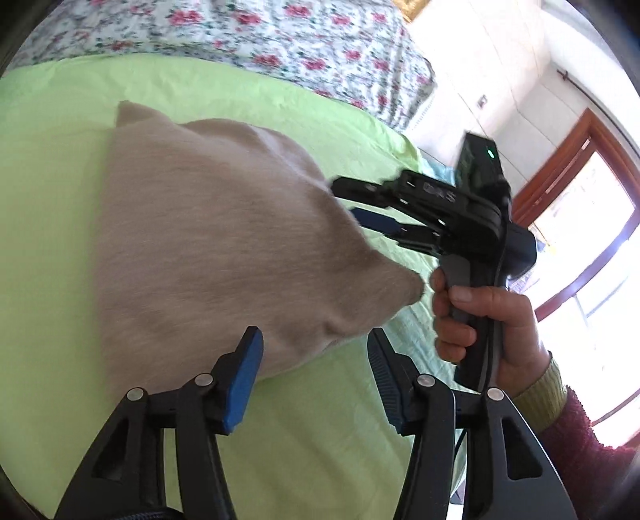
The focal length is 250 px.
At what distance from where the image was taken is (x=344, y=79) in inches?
18.39

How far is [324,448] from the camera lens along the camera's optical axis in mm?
151

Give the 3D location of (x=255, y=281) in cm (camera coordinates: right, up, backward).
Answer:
(-3.7, -0.9, -14.9)

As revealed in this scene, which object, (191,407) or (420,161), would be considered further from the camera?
(420,161)

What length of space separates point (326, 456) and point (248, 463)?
0.06 metres

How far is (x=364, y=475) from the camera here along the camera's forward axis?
14.4 cm

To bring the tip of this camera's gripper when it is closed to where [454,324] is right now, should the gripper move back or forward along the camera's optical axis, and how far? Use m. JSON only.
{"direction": "forward", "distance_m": 0.035}

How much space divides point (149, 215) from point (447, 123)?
1493 mm

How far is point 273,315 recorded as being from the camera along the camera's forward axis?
0.15 metres

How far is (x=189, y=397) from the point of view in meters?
0.06

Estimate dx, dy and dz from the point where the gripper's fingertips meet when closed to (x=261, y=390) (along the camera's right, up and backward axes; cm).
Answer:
(-3.8, -5.1, -2.2)

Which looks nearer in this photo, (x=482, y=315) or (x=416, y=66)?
(x=482, y=315)

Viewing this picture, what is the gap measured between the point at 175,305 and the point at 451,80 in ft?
4.53

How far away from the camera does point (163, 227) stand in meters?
0.13

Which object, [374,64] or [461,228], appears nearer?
[461,228]

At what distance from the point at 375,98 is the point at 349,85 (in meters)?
0.11

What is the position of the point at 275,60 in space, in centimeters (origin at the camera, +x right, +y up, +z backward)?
(-7.8, 39.5, -34.2)

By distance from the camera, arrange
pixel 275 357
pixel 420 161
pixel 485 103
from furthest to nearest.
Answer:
pixel 485 103, pixel 420 161, pixel 275 357

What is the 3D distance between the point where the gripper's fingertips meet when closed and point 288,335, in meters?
0.03

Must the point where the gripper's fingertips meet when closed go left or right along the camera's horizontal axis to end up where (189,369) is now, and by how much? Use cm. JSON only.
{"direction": "left", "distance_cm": 6.4}

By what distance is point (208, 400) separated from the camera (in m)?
0.07

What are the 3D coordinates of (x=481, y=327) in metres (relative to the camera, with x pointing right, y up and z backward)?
(0.125, -0.045, -0.150)

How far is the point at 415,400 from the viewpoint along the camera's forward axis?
2.69 inches

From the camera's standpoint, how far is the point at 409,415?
0.06 m

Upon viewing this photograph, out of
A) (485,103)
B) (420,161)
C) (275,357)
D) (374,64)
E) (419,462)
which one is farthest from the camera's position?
(485,103)

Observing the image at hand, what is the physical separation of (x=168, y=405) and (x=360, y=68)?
0.70 m

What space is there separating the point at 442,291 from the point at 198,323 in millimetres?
177
